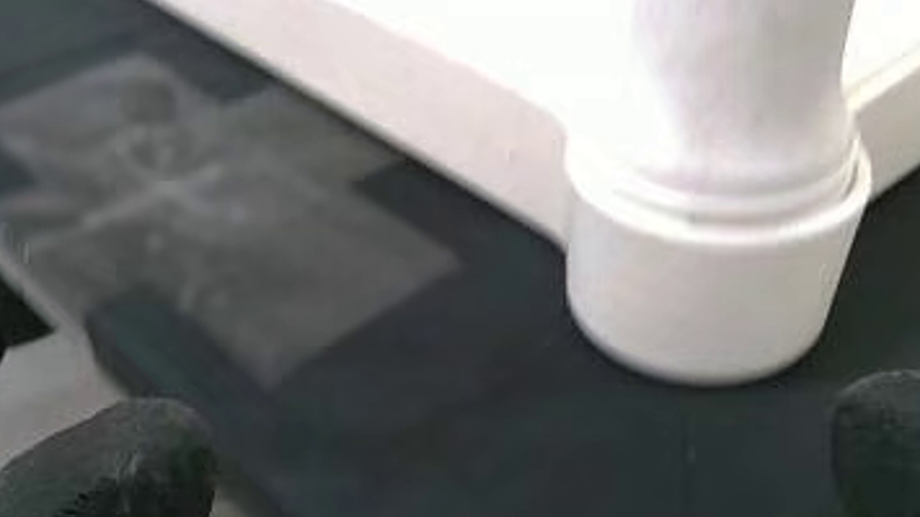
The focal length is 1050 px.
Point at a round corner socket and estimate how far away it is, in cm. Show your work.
Location: (719, 303)
Endpoints: (566, 269), (843, 264)
Size in pixels = √((843 - 566)² + (269 - 264)²) = 277 px
True size ≈ 5.4 cm
Distance from the camera = focal length × true size / size in pixels = 1050 × 5.4 / 277 = 20.5 cm
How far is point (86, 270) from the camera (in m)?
0.250
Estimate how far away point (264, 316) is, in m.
0.229
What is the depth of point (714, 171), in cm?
18.8
